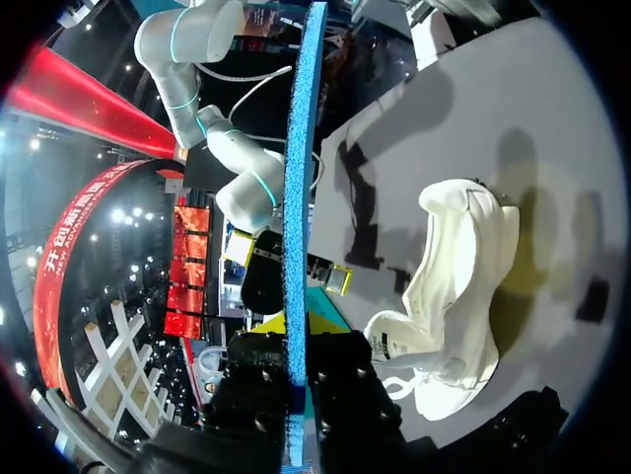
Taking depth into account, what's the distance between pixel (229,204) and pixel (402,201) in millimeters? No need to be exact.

Approximately 330 millimeters.

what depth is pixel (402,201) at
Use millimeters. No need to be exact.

Approximately 367 millimeters.

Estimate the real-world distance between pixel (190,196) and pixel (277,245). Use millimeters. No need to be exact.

Approximately 6620 millimeters.

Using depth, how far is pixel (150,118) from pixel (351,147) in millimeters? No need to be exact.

Approximately 5660 millimeters.

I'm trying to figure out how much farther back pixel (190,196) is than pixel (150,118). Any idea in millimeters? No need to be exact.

Approximately 2185 millimeters.

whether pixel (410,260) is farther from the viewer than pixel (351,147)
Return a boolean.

False

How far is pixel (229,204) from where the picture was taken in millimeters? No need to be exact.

Approximately 374 millimeters.

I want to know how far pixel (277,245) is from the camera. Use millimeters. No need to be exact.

Approximately 262 millimeters.

